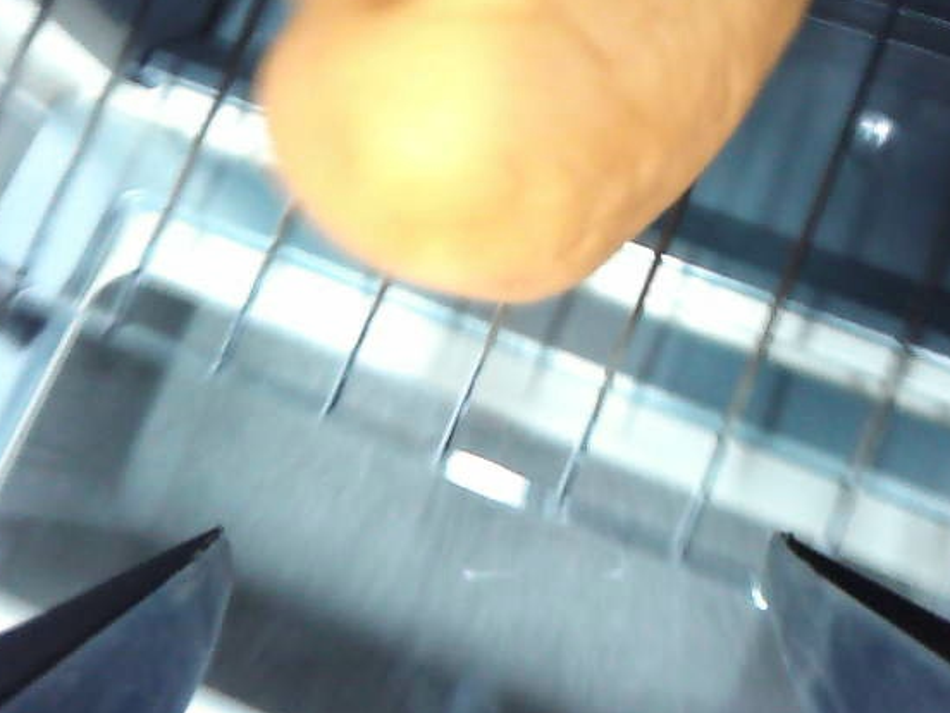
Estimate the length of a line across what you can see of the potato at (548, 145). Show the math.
Real size: about 7.6 cm
Endpoints: (274, 145), (721, 145)
Apparent size = 721 - 274 = 447 px
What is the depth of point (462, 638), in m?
0.22
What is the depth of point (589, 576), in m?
0.22
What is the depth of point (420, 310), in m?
0.23
